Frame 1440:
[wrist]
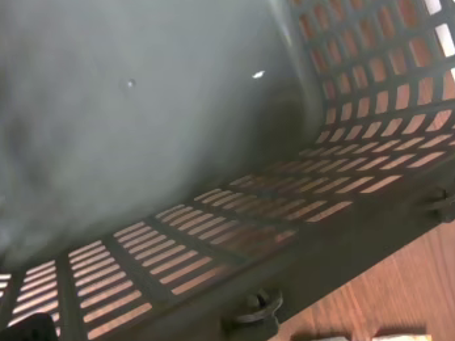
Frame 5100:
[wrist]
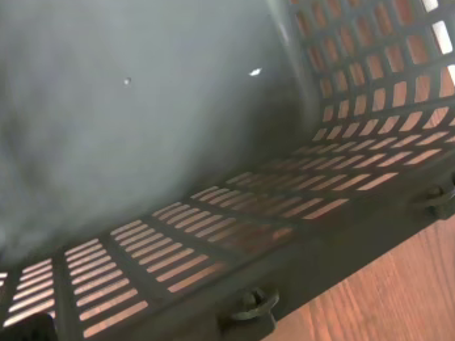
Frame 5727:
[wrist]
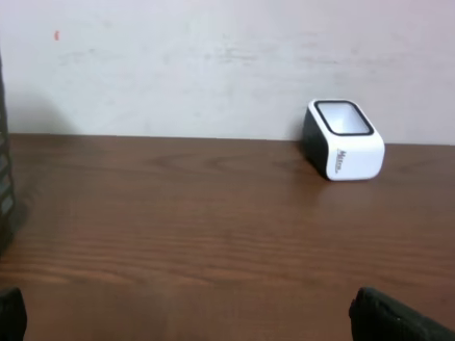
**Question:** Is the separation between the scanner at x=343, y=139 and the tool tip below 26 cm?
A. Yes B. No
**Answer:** B

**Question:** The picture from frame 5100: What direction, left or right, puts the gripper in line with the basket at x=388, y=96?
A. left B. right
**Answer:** B

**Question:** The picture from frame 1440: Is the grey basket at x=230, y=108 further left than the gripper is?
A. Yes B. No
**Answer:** A

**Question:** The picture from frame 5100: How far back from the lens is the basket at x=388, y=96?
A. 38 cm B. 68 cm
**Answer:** A

